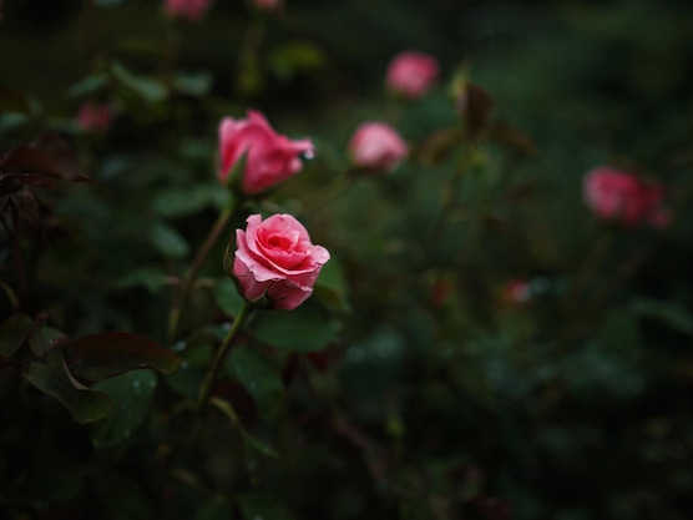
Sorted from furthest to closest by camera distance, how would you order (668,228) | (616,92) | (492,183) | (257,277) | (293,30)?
(293,30), (616,92), (492,183), (668,228), (257,277)

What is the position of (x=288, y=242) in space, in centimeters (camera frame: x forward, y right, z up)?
(43, -4, 1)

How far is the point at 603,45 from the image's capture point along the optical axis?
199cm

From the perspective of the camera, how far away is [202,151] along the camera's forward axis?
2.64 ft

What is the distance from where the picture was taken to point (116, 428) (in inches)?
18.5

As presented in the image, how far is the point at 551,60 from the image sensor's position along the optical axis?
2226 mm

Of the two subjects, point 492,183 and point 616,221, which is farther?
point 492,183

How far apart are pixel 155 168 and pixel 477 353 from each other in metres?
0.52

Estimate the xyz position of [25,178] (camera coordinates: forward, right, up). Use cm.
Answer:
(43, -22, 6)

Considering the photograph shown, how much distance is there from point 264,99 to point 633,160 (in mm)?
1681

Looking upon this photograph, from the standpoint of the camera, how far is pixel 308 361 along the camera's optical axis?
0.66m

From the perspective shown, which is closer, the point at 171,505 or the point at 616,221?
the point at 171,505

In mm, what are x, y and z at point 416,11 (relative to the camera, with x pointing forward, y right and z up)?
(4037, 461, 1626)

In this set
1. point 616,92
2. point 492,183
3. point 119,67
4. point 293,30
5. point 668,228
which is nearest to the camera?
point 119,67

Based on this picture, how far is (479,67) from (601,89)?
27.2 inches

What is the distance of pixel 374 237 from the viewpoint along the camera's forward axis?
2.84 ft

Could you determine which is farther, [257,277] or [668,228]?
[668,228]

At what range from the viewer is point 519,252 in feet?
5.03

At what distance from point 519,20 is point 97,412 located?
417 cm

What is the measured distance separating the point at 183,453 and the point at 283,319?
26cm

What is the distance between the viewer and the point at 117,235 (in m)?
0.69

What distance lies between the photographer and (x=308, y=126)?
2.28 metres

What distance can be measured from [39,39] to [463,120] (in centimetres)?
246
